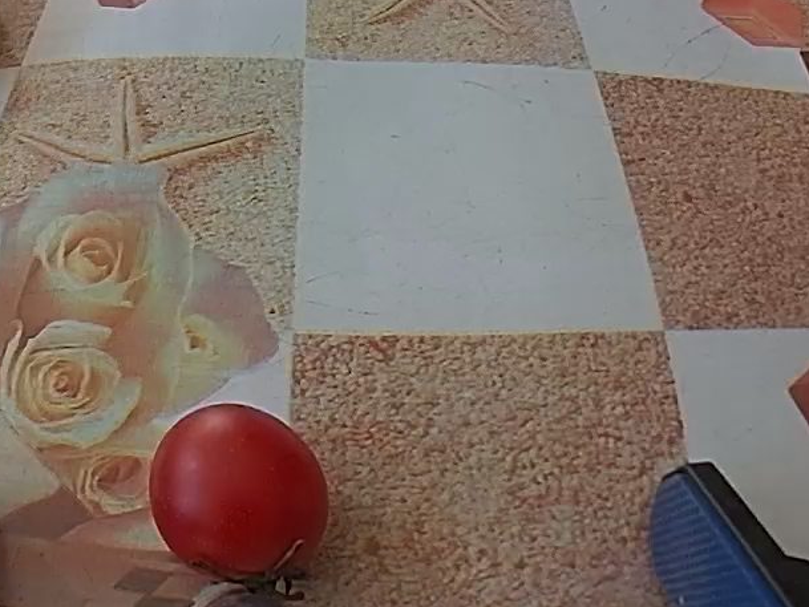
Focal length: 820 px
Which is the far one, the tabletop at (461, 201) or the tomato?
The tabletop is further away.
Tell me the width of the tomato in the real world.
Probably around 2.3 centimeters.
